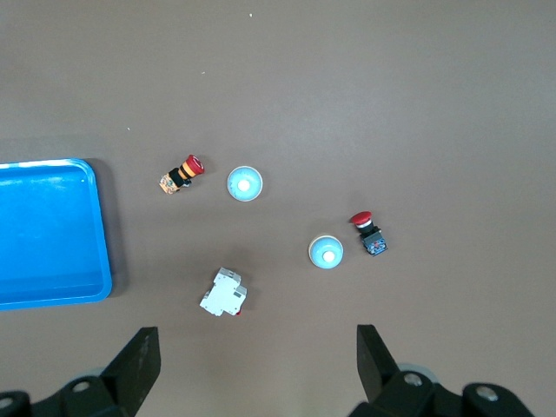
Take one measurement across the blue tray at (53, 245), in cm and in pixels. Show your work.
True span ≈ 26.0 cm
Edge pixels: (46, 161), (56, 304)
Apparent span = √((56 − 46)² + (304 − 161)²) = 143 px
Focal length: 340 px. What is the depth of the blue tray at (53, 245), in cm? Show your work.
Depth = focal length × true span / apparent span = 340 × 26.0 / 143 = 61.8 cm
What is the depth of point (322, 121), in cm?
60.9
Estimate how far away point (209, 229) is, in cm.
63.3
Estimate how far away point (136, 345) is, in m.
0.13
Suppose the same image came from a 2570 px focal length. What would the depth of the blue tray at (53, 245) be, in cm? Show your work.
Depth = focal length × true span / apparent span = 2570 × 26.0 / 143 = 467.3 cm
